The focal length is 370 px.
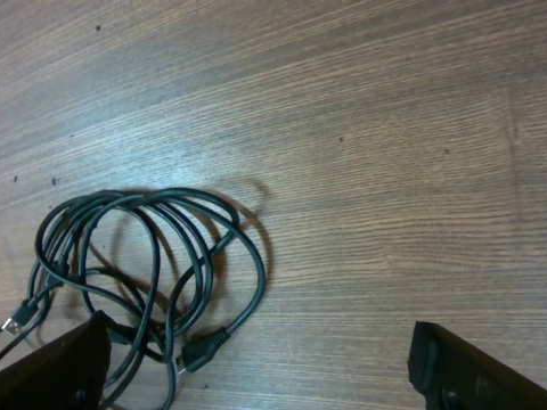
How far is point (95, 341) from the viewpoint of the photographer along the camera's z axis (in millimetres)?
85

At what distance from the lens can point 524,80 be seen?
8.05 inches

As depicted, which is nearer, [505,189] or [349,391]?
[505,189]

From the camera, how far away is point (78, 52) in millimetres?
311

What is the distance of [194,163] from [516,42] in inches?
8.56

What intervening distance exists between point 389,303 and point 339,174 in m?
0.090

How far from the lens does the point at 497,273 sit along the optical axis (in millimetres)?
219

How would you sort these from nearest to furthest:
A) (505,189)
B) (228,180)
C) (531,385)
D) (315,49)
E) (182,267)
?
(531,385) → (505,189) → (315,49) → (228,180) → (182,267)

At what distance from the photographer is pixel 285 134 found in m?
0.255

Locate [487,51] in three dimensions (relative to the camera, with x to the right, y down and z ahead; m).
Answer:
(0.120, -0.086, 0.209)

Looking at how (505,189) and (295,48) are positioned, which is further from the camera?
(295,48)

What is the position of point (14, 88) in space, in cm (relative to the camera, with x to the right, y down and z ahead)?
(-24.7, -11.1, 34.2)

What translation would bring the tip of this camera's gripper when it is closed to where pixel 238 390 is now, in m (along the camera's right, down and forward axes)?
(-0.025, 0.111, 0.194)

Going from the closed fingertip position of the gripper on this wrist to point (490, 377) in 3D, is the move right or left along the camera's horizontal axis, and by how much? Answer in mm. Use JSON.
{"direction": "right", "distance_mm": 41}

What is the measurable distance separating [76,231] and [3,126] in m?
0.138

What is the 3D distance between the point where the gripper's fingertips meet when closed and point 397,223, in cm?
16.4

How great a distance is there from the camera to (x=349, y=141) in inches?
9.47

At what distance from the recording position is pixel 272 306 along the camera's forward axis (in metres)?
0.272

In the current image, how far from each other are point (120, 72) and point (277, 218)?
0.583ft

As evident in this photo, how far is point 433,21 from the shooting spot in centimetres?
21.7

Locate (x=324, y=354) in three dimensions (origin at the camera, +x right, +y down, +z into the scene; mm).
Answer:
(36, 106, 261)

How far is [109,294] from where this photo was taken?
1.039ft

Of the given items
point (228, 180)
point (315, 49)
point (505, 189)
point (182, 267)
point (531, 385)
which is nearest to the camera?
point (531, 385)

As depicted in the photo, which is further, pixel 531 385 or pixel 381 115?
pixel 381 115

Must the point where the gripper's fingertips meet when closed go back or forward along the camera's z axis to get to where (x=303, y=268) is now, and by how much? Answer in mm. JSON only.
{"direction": "forward", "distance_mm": 165}

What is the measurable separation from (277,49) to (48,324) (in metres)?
0.335

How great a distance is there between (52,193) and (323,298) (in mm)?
264
